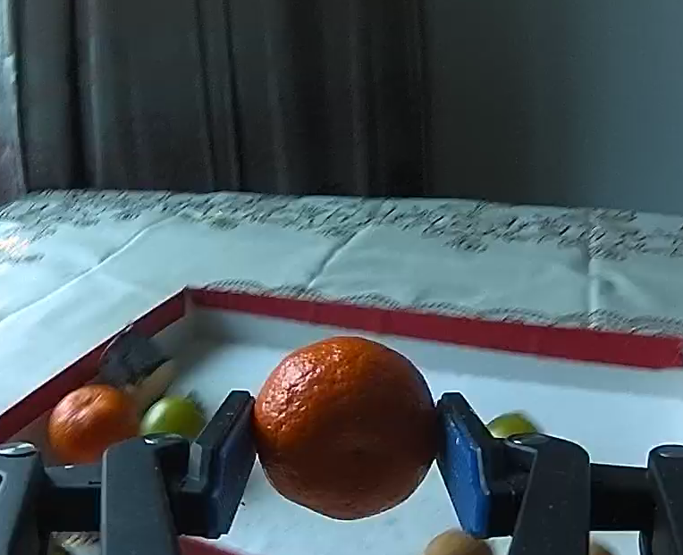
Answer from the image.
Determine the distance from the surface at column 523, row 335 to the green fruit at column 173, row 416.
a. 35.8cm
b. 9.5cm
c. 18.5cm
c
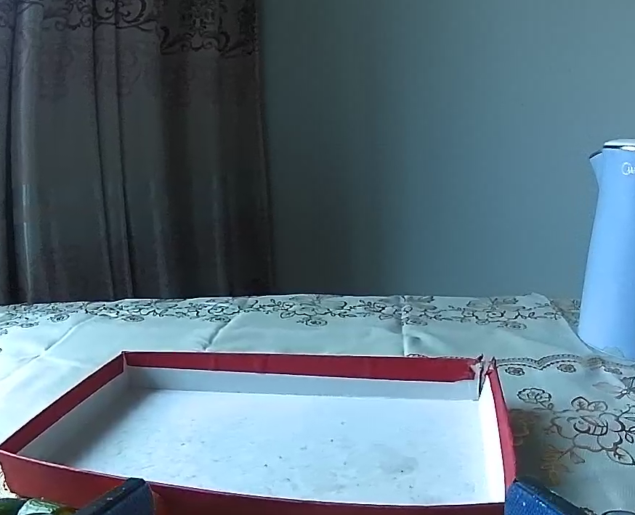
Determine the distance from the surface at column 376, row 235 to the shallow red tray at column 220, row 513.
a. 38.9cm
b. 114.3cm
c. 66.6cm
b
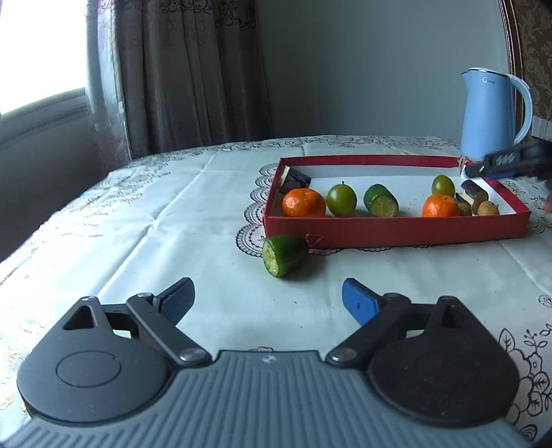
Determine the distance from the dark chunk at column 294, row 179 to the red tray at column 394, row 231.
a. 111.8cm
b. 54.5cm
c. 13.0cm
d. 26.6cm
c
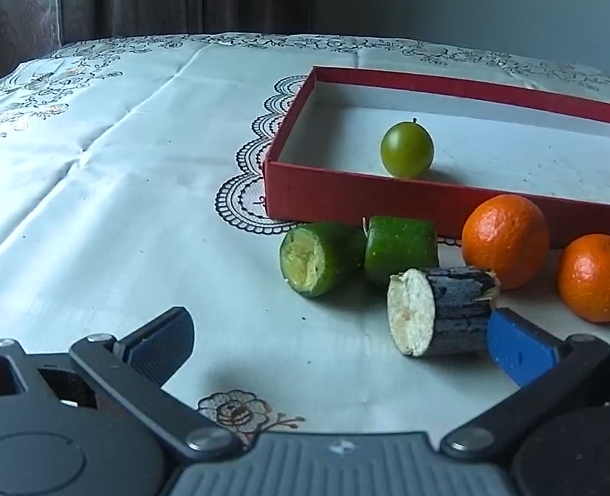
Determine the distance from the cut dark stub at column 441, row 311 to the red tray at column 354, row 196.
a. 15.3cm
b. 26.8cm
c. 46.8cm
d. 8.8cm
d
